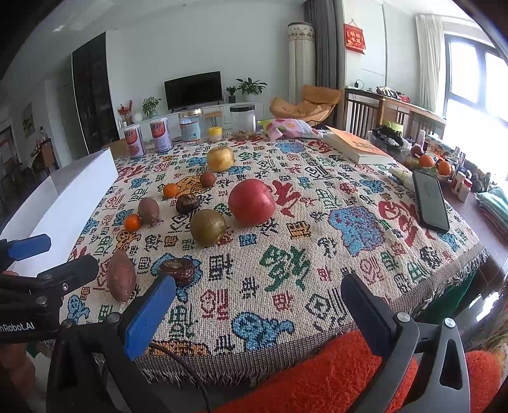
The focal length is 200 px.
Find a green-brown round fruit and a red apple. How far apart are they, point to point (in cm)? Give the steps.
Green-brown round fruit: at (208, 227), depth ~ 23.9 cm
Red apple: at (251, 202), depth ~ 25.5 cm
Offset across the image ~ 6.3 cm
Depth offset = 25.5 - 23.9 = 1.6 cm
Distance = sqrt(offset across the image**2 + depth offset**2) = sqrt(6.3**2 + 1.6**2) = 6.5 cm
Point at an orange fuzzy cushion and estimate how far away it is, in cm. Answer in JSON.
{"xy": [317, 375], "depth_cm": 11.0}
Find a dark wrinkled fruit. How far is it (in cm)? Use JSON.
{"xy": [178, 271], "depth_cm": 20.2}
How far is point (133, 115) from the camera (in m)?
2.336
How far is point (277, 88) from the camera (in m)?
2.543
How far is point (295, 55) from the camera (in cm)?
205.0
